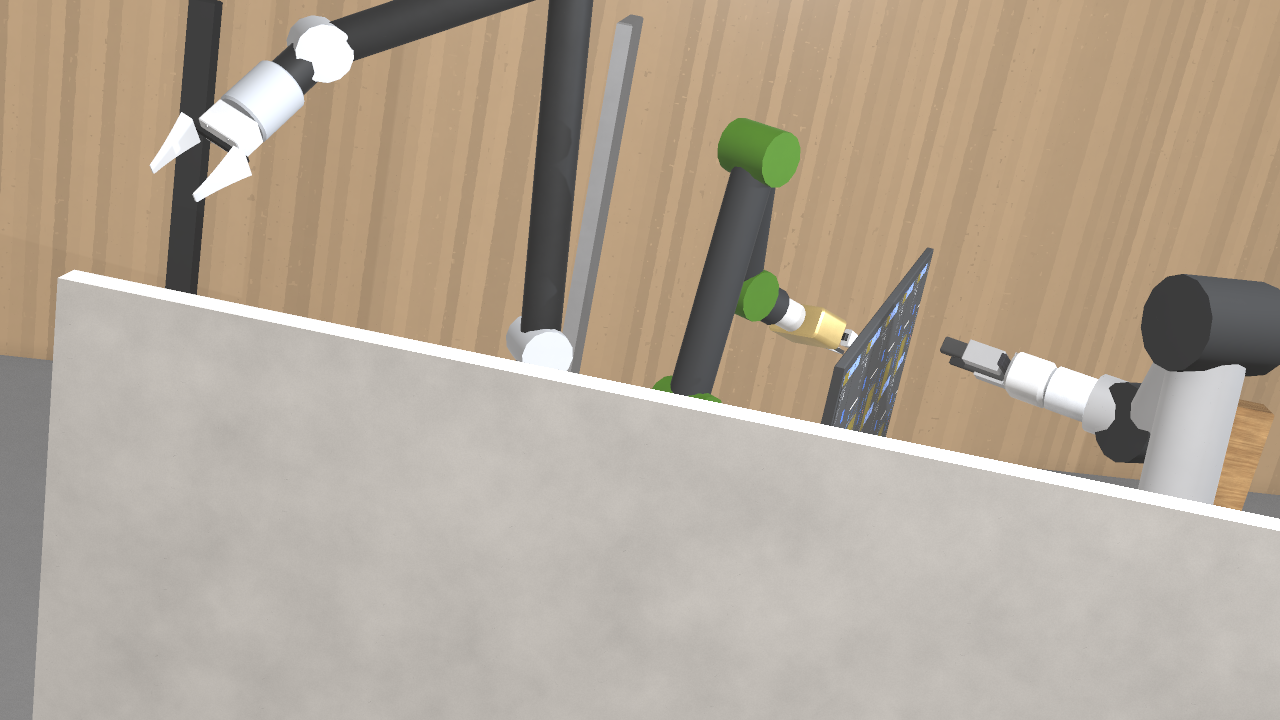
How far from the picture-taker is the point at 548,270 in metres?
1.90

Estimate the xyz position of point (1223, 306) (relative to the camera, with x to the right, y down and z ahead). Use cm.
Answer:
(51.6, -4.7, 124.7)

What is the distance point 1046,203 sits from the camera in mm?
4781

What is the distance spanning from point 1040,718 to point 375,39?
4.177 ft

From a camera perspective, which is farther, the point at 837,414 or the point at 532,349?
the point at 532,349

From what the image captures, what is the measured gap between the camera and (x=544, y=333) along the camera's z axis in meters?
1.91

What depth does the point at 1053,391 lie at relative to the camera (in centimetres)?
159.2

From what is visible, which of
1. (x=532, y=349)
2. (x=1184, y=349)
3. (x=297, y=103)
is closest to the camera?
(x=1184, y=349)

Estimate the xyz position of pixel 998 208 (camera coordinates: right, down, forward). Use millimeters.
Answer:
(1210, -511, 4757)

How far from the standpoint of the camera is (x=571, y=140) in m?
1.84

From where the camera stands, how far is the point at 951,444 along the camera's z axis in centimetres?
503.8

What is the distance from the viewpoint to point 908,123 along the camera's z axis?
181.15 inches

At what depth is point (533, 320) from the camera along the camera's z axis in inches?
75.62

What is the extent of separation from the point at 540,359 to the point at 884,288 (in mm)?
3030

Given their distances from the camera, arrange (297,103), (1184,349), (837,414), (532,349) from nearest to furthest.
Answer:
(837,414)
(1184,349)
(297,103)
(532,349)

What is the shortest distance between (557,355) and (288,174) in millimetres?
2637

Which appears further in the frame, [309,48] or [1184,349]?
[309,48]

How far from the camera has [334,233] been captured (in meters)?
4.41

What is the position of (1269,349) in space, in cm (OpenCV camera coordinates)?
(56.7, -0.9, 127.0)

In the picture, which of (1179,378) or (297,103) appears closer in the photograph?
(1179,378)

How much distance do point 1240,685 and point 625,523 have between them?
14.49 inches

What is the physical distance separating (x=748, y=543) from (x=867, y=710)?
12.9 centimetres

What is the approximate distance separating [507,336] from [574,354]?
1.49 metres
